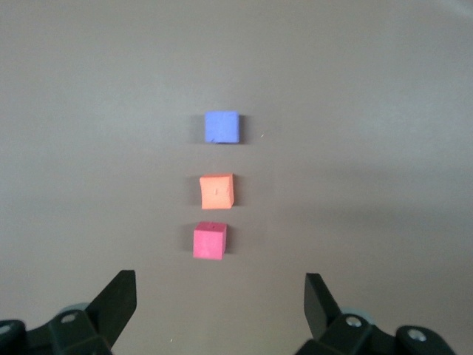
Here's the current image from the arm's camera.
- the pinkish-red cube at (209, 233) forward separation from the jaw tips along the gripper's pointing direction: 41.3 cm
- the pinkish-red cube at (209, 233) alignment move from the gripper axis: left: 5.0 cm, then down: 8.1 cm
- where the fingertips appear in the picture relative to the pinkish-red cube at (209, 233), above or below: below
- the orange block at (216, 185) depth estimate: 57.4 cm
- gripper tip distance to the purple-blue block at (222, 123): 42.0 cm
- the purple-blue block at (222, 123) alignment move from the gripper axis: left: 2.1 cm, then up: 13.6 cm
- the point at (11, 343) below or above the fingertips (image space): below
